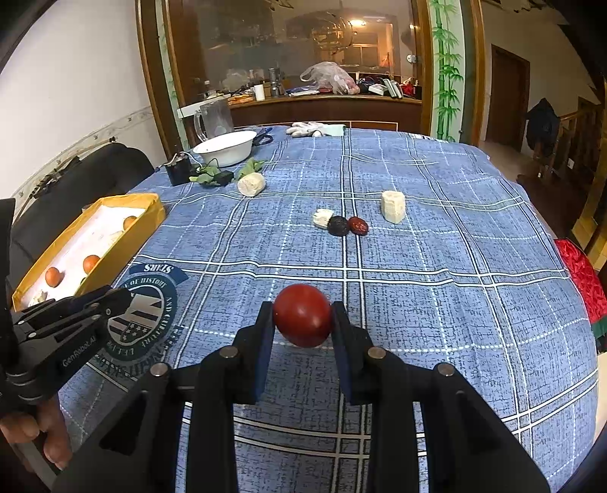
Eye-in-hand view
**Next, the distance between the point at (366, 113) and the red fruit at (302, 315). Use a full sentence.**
The Euclidean distance from the point at (366, 113) to the red fruit at (302, 315) measures 88.2 cm.

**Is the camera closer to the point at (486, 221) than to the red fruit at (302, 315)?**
no

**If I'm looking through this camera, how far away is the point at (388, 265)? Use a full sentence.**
Looking through the camera, the point at (388, 265) is about 21.1 cm away.

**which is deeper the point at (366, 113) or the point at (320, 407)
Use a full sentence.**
Ranking the point at (366, 113) and the point at (320, 407) by depth, the farther comes out as the point at (366, 113).

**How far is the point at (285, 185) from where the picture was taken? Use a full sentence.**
The photo places the point at (285, 185) at a depth of 34.7 cm.

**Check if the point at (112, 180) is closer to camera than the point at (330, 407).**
no

